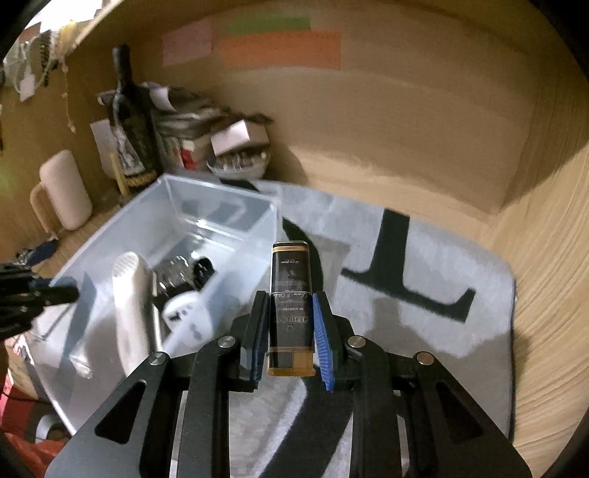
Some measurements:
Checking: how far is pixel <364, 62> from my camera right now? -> 233 mm
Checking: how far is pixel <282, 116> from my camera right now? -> 345 mm
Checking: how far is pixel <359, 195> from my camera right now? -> 381 mm
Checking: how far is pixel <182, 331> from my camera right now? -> 119 mm
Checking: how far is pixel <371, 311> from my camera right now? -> 210 mm
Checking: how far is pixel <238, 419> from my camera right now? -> 135 mm
